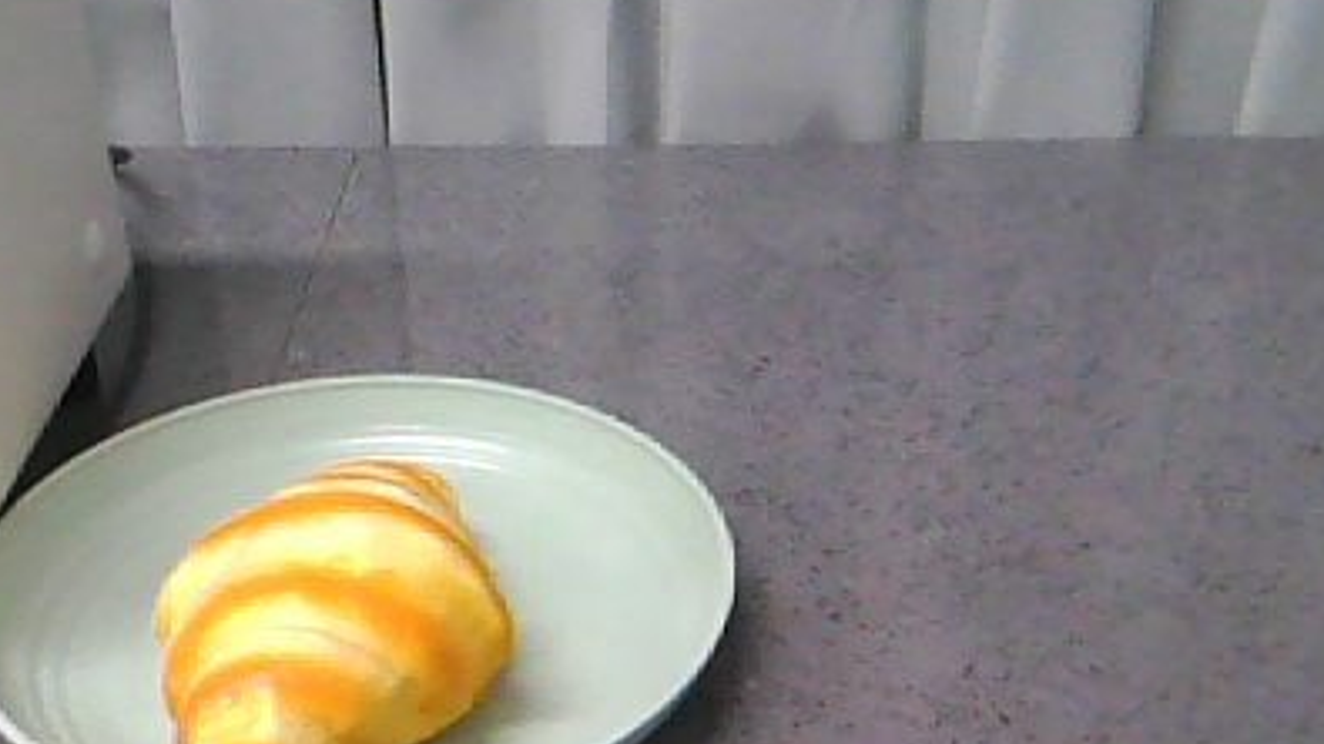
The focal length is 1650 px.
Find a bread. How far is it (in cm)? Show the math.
Location: (333, 625)
Edges: (169, 709), (481, 553)
Apparent size = √((481 − 169)² + (709 − 553)²) = 349 px
True size ≈ 7.8 cm
Depth = focal length × true size ÷ apparent size = 1650 × 7.8 ÷ 349 = 36.9 cm
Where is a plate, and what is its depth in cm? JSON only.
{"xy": [608, 544], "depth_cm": 45.6}
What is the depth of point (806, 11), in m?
0.70
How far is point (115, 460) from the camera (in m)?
0.47
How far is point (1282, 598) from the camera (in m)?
0.45
